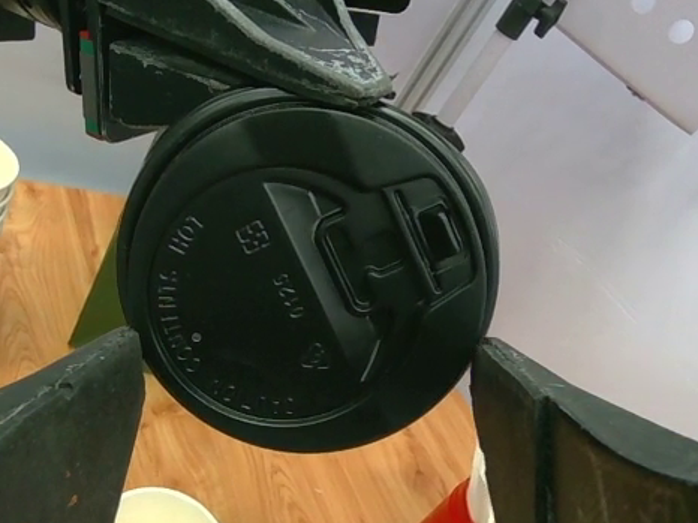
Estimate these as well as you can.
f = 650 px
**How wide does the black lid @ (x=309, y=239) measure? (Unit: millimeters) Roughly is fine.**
82

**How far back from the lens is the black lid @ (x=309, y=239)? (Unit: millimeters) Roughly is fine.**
137

